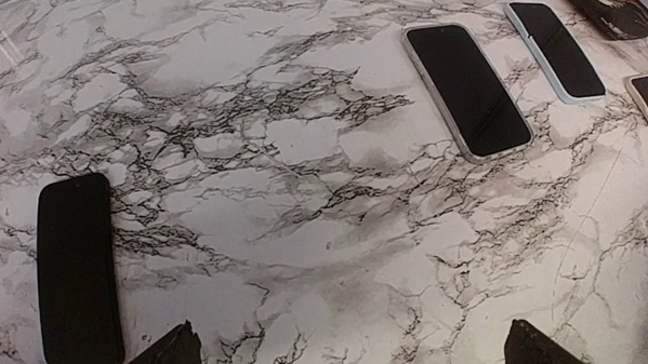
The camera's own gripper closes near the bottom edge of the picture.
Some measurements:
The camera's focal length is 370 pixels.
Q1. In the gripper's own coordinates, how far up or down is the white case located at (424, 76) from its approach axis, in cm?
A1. Up: 2.4 cm.

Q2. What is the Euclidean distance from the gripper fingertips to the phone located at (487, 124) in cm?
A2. Roughly 24.8 cm.

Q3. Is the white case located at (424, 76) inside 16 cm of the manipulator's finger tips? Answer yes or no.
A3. No.

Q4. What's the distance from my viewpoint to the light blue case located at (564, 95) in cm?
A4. Roughly 32.9 cm.

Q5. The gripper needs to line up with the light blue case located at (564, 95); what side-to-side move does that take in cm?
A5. Right: 22.1 cm.

